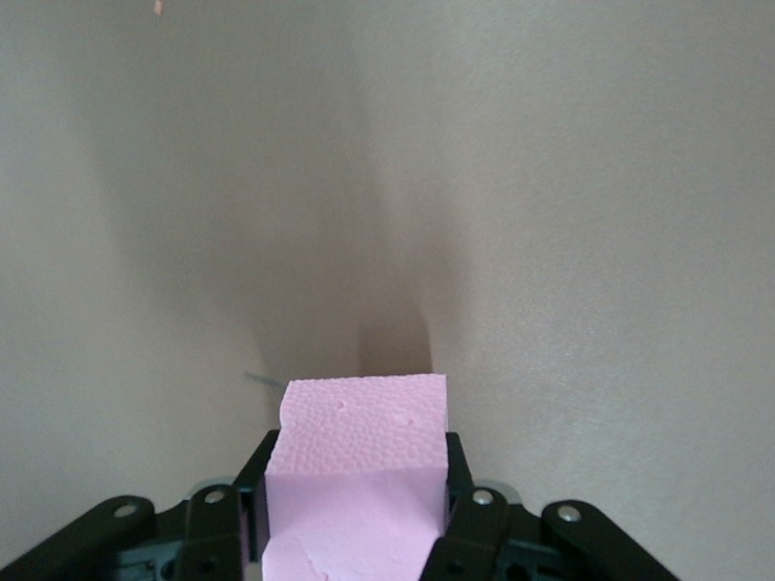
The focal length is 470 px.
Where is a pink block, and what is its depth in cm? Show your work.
Position in the image: (356, 471)
Endpoints: (267, 477), (446, 477)
Apparent span = 446 − 267 = 179 px
True span ≈ 4.9 cm
Depth = focal length × true span / apparent span = 470 × 4.9 / 179 = 12.9 cm
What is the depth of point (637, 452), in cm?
19.5
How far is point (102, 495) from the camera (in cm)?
22.4
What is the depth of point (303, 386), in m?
0.167
